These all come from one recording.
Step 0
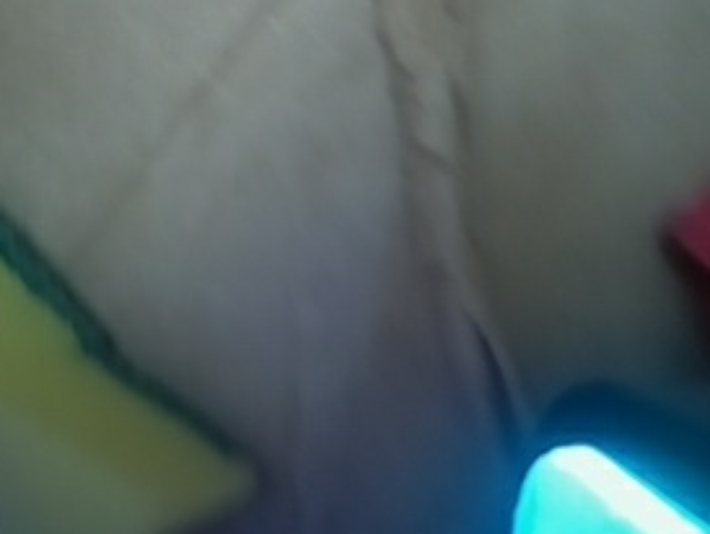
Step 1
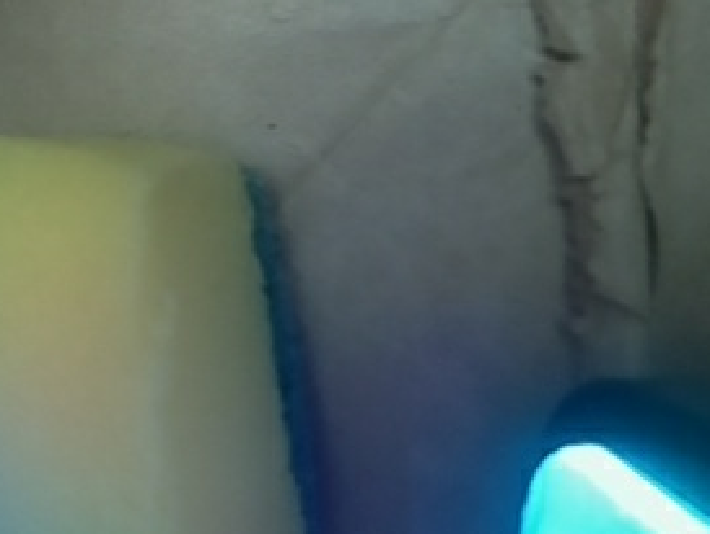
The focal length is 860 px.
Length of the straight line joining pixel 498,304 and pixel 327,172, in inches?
0.8
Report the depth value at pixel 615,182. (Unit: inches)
3.3
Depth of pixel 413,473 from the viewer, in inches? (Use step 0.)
4.2
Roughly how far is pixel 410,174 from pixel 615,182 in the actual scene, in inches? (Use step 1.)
0.7
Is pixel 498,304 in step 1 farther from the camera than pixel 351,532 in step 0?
no
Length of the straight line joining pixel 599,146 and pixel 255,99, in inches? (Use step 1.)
1.2
